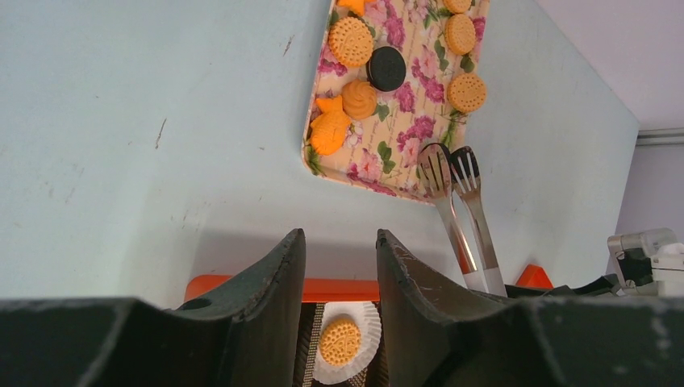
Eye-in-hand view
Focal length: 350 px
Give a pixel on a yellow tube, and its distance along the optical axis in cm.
Not found.
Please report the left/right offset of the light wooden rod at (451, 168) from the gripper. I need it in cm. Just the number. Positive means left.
Not in view.
